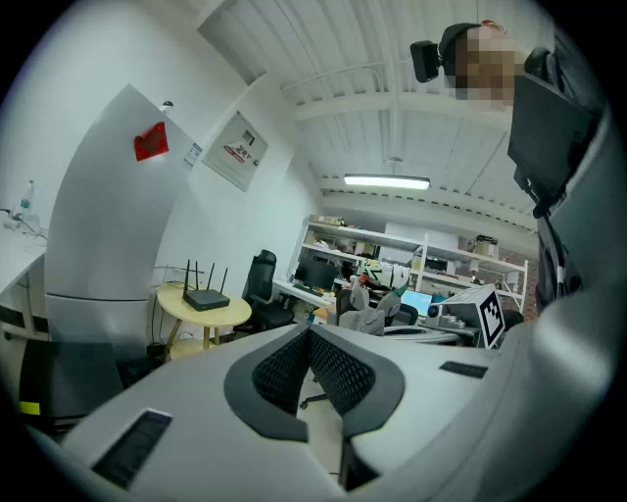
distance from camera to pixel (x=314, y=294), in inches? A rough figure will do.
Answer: roughly 78 inches
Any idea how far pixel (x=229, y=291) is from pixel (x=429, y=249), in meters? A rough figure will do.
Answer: roughly 2.81 meters
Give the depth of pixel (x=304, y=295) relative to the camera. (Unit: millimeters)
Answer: roughly 1850 millimeters
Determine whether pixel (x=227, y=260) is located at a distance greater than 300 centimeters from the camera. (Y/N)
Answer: N
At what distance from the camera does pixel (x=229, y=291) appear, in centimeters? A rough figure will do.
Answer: roughly 135 centimeters
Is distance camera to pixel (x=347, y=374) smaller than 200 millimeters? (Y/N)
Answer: Y
